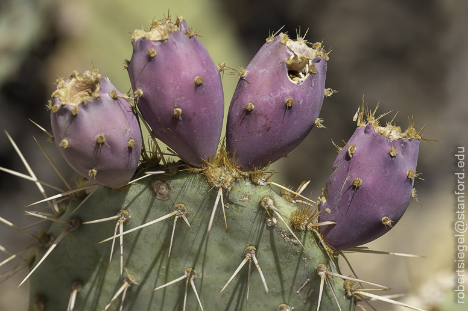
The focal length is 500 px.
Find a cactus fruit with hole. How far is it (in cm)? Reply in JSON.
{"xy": [275, 101], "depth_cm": 20.6}
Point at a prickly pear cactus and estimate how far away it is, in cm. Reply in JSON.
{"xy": [184, 251], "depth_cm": 23.0}
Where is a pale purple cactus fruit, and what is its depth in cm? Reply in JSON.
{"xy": [178, 89], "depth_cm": 19.7}
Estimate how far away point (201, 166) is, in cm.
22.2
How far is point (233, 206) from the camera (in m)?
0.22
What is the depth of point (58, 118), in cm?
19.2
